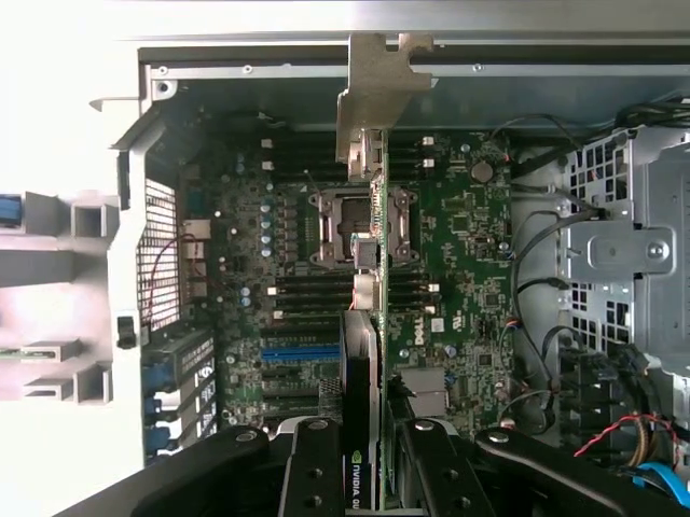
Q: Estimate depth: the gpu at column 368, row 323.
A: 14.7 centimeters
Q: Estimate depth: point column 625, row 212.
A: 33.7 centimeters
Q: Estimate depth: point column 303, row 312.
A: 39.8 centimeters
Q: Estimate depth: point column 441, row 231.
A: 40.6 centimeters
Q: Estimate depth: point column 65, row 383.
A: 39.3 centimeters
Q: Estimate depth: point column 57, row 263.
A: 38.9 centimeters
